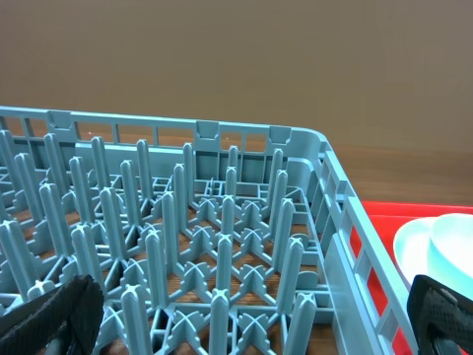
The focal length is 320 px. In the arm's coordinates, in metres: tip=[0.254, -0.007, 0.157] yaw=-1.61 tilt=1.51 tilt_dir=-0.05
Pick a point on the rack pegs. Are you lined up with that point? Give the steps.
Rack pegs: at (169, 225)
Where the gripper would land if lowered straight down: below the picture
Error right in the picture ~ -0.068 m
Error up in the picture ~ 0.166 m
Picture right, in the arm's axes = (cos(yaw), sin(yaw)) = (cos(-1.61), sin(-1.61)) = (-0.039, -0.999)
Picture up, in the arm's axes = (-sin(yaw), cos(yaw)) = (0.999, -0.039)
Move = error right * picture right + error up * picture up = -0.068 * (-0.039, -0.999) + 0.166 * (0.999, -0.039) = (0.168, 0.061) m
Goal = tip + move = (0.254, -0.007) + (0.168, 0.061) = (0.422, 0.054) m
Length of the move = sqrt(0.168**2 + 0.061**2) = 0.179 m
Lined up (within 0.02 m)? 0.179 >= 0.02, so no
